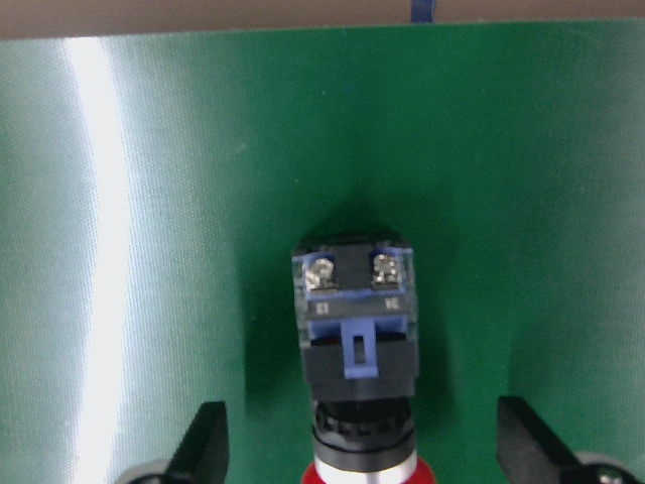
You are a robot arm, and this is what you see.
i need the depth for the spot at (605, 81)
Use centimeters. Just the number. 13.1
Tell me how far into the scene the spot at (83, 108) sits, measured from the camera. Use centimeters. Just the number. 13.4
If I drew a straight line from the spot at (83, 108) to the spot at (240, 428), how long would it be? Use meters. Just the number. 0.111
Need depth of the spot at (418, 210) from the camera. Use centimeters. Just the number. 14.0
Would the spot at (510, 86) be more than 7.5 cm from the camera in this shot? yep
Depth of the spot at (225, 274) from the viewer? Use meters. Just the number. 0.145
